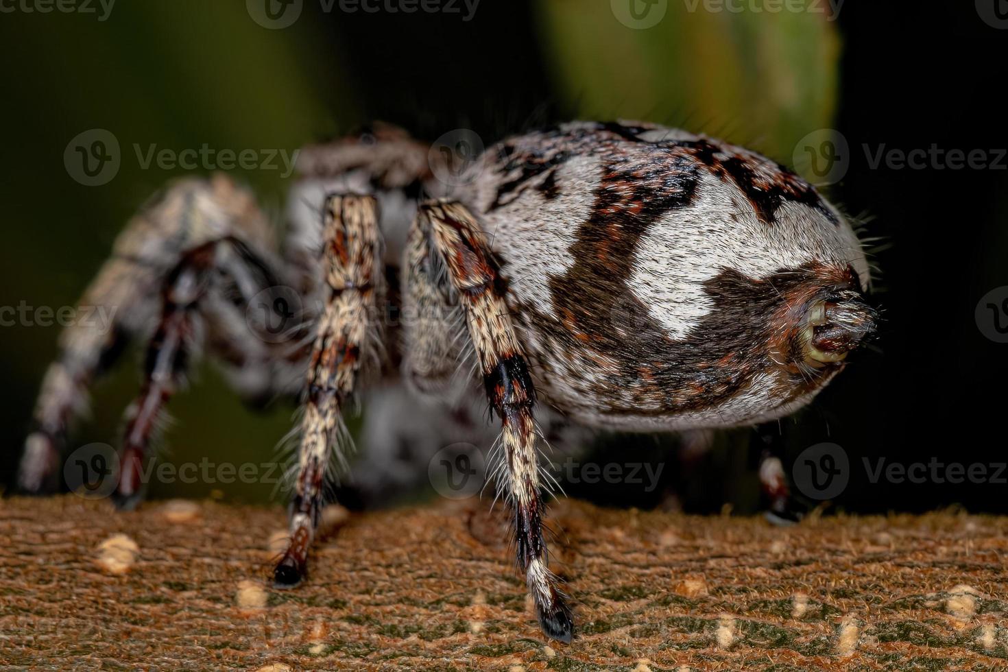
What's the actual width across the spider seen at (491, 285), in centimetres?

Roughly 0.7 cm.

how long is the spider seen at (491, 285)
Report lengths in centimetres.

Roughly 1.1 cm.

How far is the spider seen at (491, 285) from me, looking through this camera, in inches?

Roughly 0.7 in.

